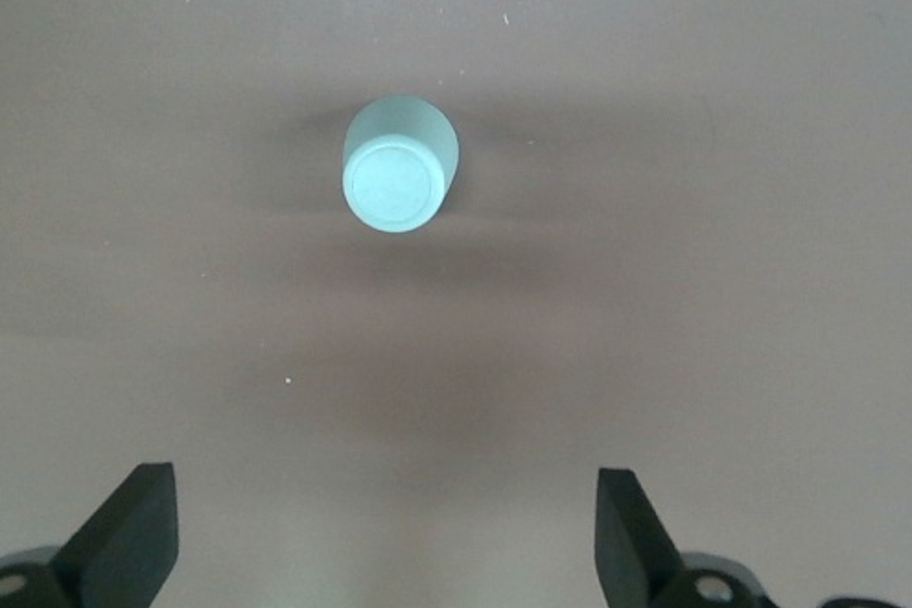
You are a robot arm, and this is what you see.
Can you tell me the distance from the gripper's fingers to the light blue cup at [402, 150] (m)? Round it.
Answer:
0.24 metres.
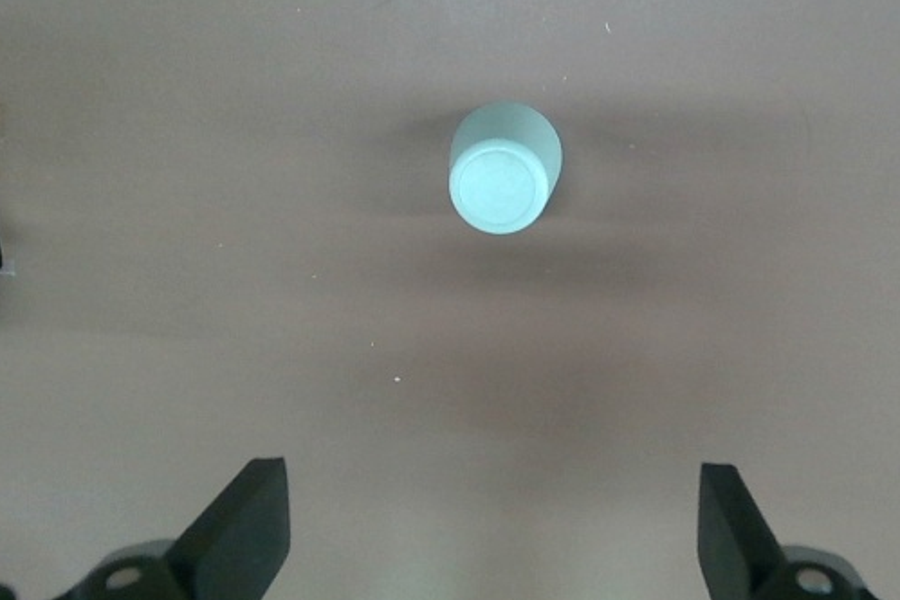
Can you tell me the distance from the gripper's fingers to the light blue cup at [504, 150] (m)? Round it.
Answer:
0.25 metres.
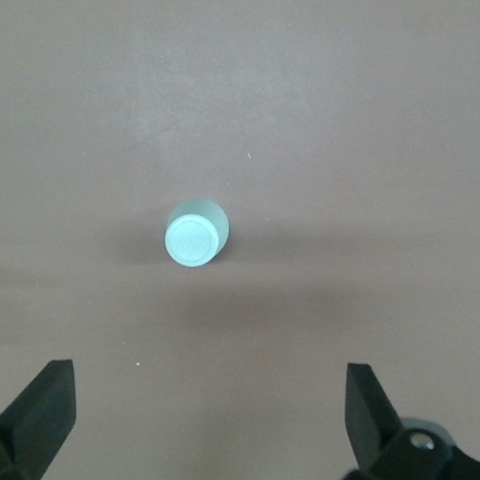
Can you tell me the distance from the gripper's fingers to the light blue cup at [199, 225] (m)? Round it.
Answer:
0.32 metres.
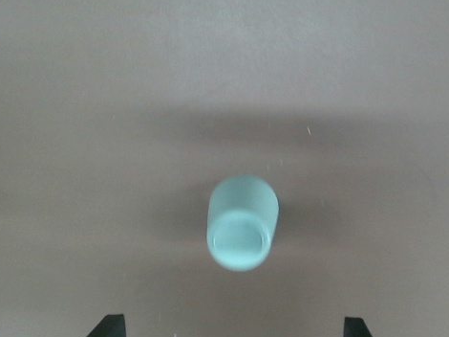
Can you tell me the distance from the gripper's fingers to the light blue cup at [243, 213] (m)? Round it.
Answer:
0.16 metres.
